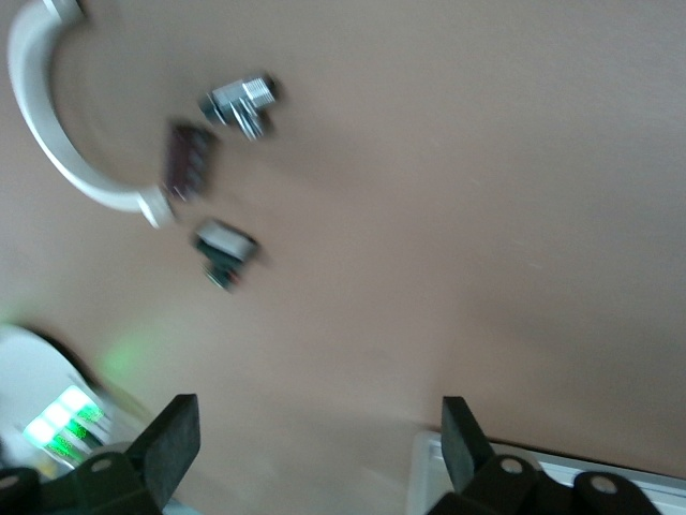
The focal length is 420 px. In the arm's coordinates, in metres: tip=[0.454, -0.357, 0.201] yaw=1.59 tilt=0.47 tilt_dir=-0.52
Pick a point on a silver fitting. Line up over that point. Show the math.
Silver fitting: pixel (239, 102)
Where the gripper would land: (397, 220)
Error right in the picture ≈ -0.119 m
Error up in the picture ≈ 0.092 m
Picture right, in the arm's axes = (cos(yaw), sin(yaw)) = (cos(1.59), sin(1.59)) = (-0.019, 1.000)
Picture up, in the arm's axes = (-sin(yaw), cos(yaw)) = (-1.000, -0.019)
Move = error right · picture right + error up · picture up = -0.119 · (-0.019, 1.000) + 0.092 · (-1.000, -0.019) = (-0.090, -0.121) m
Target = tip + move = (0.454, -0.357) + (-0.090, -0.121) = (0.364, -0.478) m
Distance to move = √((-0.090)² + (-0.121)²) = 0.151 m
Lined up to begin with (within 0.02 m)? 0.151 ≥ 0.02, so no
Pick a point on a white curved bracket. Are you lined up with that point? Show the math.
White curved bracket: pixel (41, 20)
Where the gripper would land: (397, 220)
Error right in the picture ≈ -0.285 m
Error up in the picture ≈ 0.150 m
Picture right, in the arm's axes = (cos(yaw), sin(yaw)) = (cos(1.59), sin(1.59)) = (-0.019, 1.000)
Picture up, in the arm's axes = (-sin(yaw), cos(yaw)) = (-1.000, -0.019)
Move = error right · picture right + error up · picture up = -0.285 · (-0.019, 1.000) + 0.150 · (-1.000, -0.019) = (-0.145, -0.288) m
Target = tip + move = (0.454, -0.357) + (-0.145, -0.288) = (0.309, -0.645) m
Distance to move = √((-0.145)² + (-0.288)²) = 0.322 m
Lined up (within 0.02 m)? 0.322 ≥ 0.02, so no
